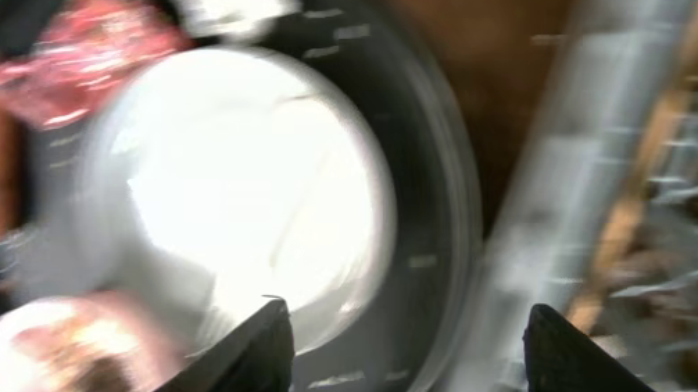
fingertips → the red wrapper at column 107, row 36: 0.260 metres.
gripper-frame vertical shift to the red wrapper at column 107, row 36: 0.029 metres up.
